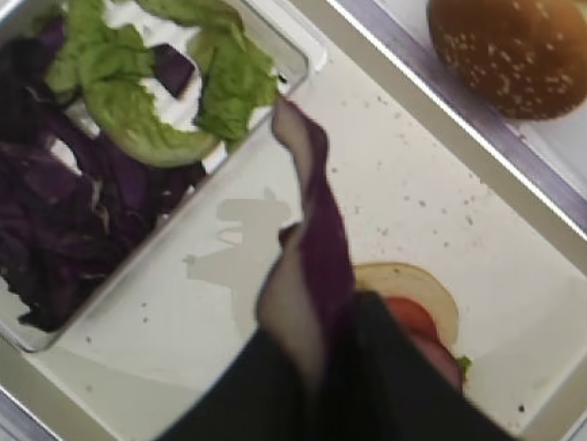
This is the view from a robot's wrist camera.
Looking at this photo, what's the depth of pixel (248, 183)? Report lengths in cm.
about 35.9 centimeters

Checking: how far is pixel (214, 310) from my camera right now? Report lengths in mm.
about 359 millimeters

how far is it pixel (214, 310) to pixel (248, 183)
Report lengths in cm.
about 7.0 centimeters

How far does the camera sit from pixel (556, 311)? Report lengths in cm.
about 36.8 centimeters

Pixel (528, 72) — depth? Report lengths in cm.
about 29.0 centimeters

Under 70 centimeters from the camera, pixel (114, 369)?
yes

